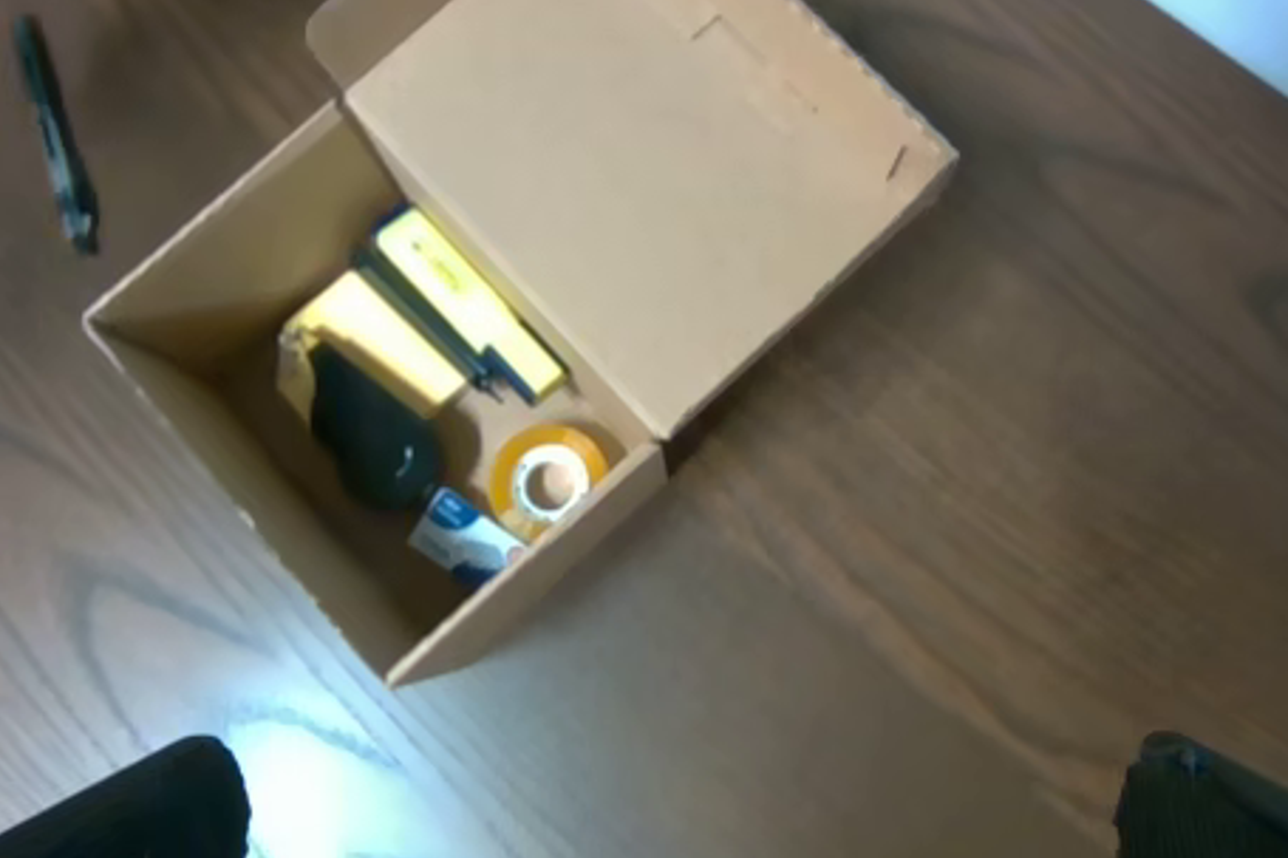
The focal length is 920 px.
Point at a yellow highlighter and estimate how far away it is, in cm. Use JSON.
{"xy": [454, 287], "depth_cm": 41.7}
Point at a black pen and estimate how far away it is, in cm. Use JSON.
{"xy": [75, 196], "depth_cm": 46.3}
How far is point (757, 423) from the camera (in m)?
0.443
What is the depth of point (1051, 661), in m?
0.422
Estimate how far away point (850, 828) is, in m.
0.413
